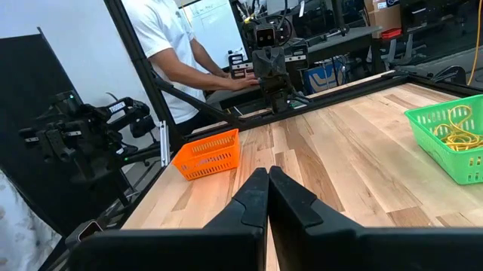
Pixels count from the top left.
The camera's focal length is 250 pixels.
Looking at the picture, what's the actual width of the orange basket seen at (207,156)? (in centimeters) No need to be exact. 15 centimeters
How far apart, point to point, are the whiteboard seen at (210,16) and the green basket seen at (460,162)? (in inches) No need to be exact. 119 inches
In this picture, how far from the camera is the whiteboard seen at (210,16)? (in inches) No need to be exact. 113 inches
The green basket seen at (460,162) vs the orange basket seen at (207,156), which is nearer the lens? the green basket
